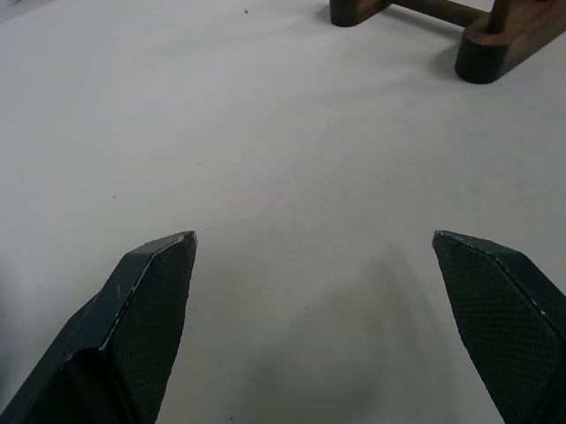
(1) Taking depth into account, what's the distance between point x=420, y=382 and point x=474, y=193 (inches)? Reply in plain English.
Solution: The vector from point x=420, y=382 to point x=474, y=193 has a length of 2.9 inches.
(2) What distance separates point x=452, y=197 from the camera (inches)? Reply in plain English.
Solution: The distance from the camera to point x=452, y=197 is 5.2 inches.
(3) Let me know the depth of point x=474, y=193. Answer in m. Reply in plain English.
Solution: The range from the camera to point x=474, y=193 is 0.132 meters.
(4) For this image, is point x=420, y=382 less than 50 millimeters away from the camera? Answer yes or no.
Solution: no
